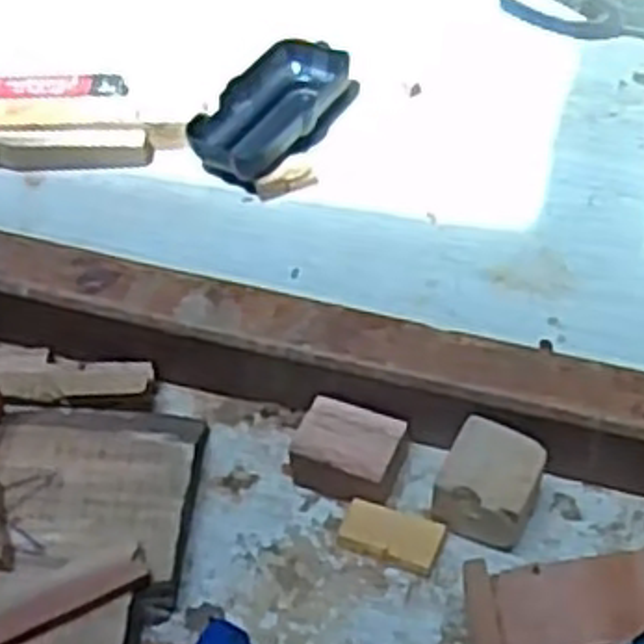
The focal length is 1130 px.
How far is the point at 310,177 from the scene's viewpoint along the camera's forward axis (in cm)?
62.9

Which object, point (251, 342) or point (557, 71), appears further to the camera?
point (557, 71)

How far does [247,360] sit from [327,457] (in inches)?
2.47

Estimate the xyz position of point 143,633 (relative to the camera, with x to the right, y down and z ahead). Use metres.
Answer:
(-0.072, 0.126, 0.463)

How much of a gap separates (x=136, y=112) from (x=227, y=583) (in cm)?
29.3

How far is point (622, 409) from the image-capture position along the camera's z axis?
0.464 metres

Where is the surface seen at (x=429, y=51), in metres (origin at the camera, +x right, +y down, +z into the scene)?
(0.066, -0.166, 0.692)

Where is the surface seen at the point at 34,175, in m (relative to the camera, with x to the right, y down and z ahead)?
(-0.160, -0.082, 0.640)

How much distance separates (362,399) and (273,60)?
249 millimetres

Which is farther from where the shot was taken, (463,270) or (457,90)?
(457,90)

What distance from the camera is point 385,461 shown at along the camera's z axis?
0.484 metres

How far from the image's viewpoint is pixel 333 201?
2.041 ft

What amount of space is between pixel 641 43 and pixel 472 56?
0.105 meters

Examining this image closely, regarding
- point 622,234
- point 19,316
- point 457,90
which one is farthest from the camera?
point 457,90

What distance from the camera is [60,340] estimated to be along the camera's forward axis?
54.0 centimetres

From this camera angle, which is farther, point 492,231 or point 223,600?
point 492,231

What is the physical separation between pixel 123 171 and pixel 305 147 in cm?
10.2

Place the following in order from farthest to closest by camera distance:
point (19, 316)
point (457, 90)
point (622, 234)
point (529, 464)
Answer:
1. point (457, 90)
2. point (622, 234)
3. point (19, 316)
4. point (529, 464)

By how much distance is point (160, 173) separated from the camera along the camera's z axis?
2.096ft

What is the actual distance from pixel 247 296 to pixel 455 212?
0.496 ft

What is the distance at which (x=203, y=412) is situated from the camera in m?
0.534

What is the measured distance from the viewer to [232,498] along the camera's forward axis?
50.3 centimetres

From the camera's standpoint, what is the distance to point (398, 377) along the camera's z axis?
489 millimetres
